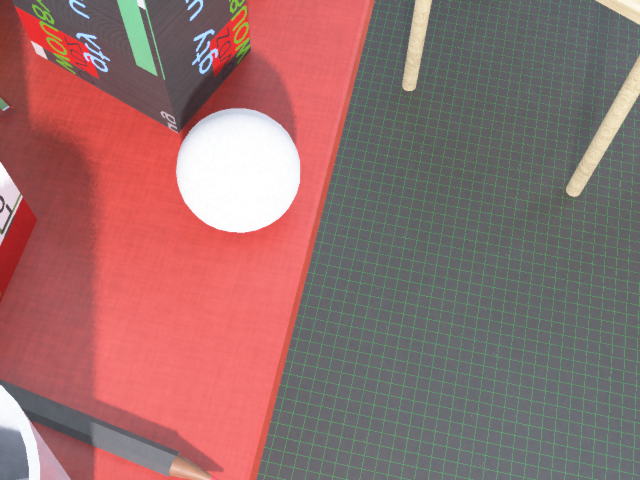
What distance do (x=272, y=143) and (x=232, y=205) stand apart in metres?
0.032

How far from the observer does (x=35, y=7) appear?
0.384 m

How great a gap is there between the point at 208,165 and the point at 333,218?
3.620 ft

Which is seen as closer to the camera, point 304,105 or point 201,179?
point 201,179

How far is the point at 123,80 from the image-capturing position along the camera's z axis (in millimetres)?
393

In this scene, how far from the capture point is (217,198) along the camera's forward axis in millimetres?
339

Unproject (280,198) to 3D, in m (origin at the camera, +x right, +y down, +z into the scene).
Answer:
(-0.017, -0.018, 0.348)

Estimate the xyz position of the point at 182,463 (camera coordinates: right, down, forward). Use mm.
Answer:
(-56, 91, 322)

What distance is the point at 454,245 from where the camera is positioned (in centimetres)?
141.5

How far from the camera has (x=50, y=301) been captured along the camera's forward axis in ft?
1.193

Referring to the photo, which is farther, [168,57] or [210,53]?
[210,53]

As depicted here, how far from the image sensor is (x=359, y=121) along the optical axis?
5.039ft

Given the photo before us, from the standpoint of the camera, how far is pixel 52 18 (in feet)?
1.257

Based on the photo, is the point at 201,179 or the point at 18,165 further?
the point at 18,165

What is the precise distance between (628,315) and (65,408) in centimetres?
120.7

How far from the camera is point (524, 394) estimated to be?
4.237ft

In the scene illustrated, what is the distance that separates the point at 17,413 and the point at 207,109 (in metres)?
0.222
